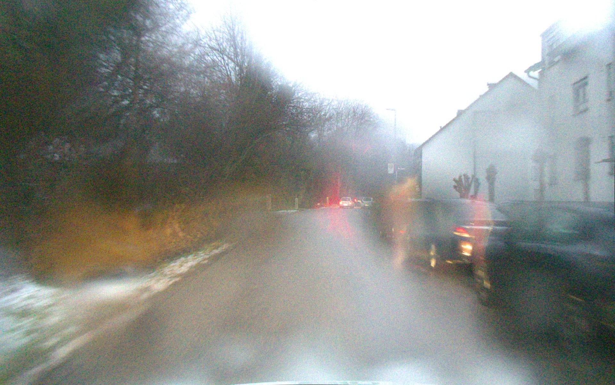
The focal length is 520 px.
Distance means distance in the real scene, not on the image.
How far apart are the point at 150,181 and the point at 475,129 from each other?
31467mm

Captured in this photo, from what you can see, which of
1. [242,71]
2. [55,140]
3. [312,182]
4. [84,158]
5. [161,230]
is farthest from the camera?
[312,182]

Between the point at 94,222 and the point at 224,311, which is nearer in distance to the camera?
the point at 224,311

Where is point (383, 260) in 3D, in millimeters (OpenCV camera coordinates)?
(1586, 1514, 11567)

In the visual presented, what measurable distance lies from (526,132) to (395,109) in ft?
33.3

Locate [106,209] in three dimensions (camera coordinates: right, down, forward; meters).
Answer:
(-4.88, 0.45, 12.25)

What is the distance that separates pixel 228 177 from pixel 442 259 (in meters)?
16.5

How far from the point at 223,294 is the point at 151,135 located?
8544mm

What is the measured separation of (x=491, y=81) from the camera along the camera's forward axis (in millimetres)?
39758

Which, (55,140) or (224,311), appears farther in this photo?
(55,140)

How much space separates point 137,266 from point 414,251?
6936mm

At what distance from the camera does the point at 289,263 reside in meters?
10.7

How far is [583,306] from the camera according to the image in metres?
5.00

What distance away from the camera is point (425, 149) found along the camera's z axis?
41.3m

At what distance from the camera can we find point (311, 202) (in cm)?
7370

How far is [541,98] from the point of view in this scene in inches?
1047

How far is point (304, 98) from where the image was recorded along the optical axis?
23554 mm

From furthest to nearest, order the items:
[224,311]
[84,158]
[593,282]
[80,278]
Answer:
[84,158] → [80,278] → [224,311] → [593,282]

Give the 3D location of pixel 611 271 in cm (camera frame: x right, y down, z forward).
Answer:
(267, 70, 462)

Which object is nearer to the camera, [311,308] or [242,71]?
[311,308]

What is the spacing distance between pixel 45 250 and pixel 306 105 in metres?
17.5

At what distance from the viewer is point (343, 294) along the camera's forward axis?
303 inches

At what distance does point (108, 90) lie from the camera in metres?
11.4
